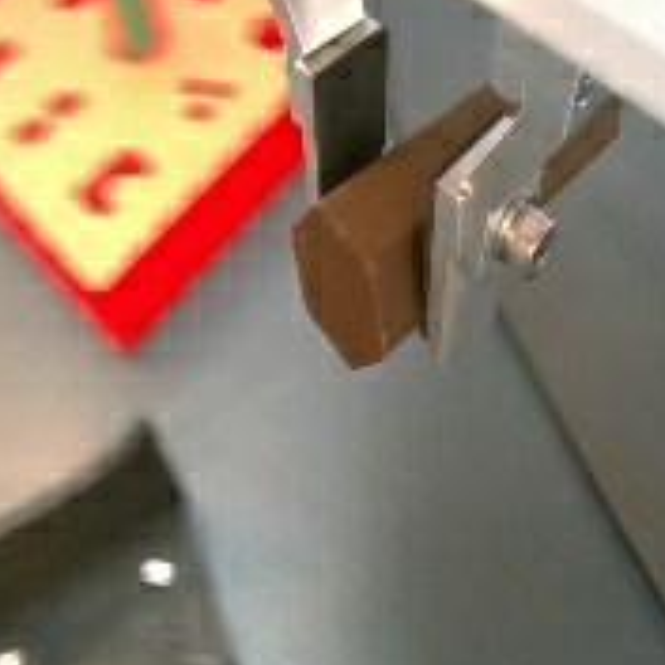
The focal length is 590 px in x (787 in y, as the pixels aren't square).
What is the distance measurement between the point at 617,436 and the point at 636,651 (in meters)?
0.08

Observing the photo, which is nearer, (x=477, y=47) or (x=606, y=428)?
(x=606, y=428)

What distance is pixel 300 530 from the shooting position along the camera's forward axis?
318 mm

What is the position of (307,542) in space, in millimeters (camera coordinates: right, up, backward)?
(-13, -85, -316)

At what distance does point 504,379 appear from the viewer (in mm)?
353

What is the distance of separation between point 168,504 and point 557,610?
209mm

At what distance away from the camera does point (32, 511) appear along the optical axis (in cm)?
27.0

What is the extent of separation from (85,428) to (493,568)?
0.790ft

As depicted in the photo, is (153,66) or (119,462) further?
(153,66)

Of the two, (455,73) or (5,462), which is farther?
(455,73)

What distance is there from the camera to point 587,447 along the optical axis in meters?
0.32

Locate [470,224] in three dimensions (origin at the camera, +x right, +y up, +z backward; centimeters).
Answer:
(2.6, 1.5, -10.9)

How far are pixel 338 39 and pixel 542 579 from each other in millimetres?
247

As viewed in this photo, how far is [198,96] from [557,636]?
12.94 inches

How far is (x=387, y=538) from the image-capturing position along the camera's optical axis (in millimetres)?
314

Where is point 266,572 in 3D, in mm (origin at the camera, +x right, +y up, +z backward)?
(-35, -96, -310)

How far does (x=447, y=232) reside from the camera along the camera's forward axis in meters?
0.11

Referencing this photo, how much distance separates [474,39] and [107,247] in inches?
10.04

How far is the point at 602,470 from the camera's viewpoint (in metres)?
0.31

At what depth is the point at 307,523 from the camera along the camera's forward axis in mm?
320

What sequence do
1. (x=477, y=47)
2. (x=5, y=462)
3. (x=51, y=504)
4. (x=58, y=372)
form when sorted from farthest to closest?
(x=477, y=47)
(x=58, y=372)
(x=5, y=462)
(x=51, y=504)

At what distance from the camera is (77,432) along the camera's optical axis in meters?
0.35

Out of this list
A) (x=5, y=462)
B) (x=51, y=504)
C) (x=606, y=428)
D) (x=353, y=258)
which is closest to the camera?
(x=353, y=258)
